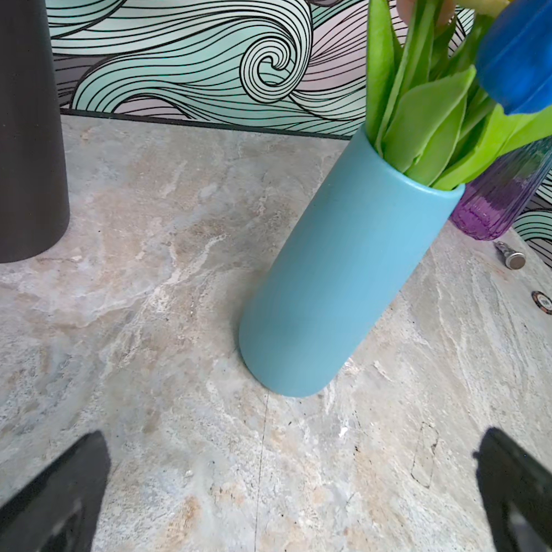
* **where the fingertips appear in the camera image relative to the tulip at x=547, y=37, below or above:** below
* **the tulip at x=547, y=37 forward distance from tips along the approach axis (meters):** 0.06
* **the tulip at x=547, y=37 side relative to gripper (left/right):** right
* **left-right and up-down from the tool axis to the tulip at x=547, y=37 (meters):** right by 0.08 / up by 0.09
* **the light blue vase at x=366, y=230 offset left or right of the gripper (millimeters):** right by 44
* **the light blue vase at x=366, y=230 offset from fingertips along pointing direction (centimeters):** 13
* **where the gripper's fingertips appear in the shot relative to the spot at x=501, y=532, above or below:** above
